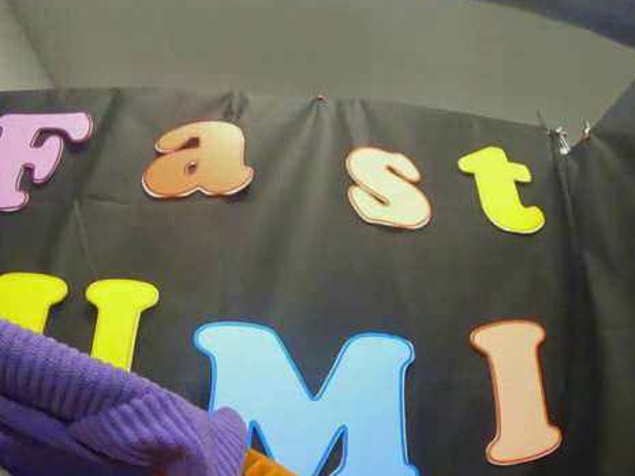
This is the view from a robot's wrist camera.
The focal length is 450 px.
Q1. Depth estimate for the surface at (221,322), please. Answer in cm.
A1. 66.6

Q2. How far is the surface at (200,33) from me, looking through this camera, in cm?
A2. 201.0

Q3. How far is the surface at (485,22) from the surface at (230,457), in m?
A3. 2.451

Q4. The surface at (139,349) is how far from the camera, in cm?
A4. 62.2

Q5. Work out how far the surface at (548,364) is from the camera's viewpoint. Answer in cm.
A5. 69.6

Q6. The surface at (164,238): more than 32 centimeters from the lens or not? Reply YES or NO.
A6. YES.

